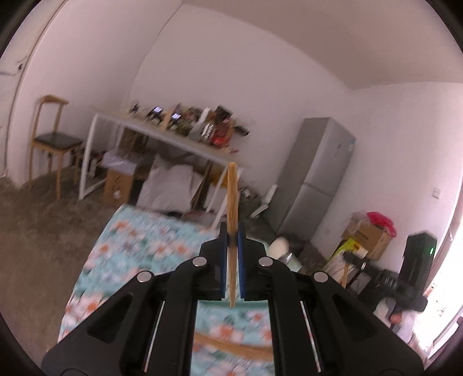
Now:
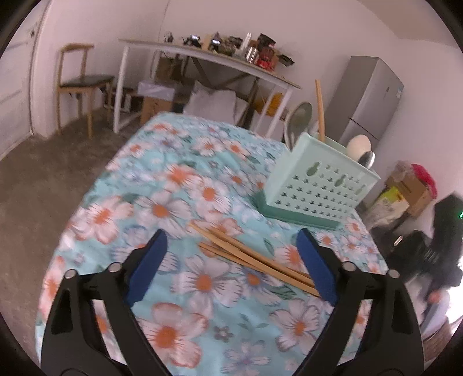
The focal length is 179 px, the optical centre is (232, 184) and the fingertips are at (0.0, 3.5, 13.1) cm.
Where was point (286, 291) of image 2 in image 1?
[220, 354]
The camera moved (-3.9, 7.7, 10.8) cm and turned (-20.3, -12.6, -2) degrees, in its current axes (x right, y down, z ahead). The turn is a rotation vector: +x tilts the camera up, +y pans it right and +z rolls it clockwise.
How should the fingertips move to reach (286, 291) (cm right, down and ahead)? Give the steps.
In image 1: (220, 354)
Lens distortion: too large to triangulate
Depth by eye ~ 17.2 cm
Right of the camera ~ 6.2 cm
Down from the camera ~ 12.4 cm
Offset = (right, down, depth) - fingertips = (6.2, 12.4, 17.2) - (0.0, 3.5, 13.1) = (6.2, 8.9, 4.1) cm
Between the fingers? no
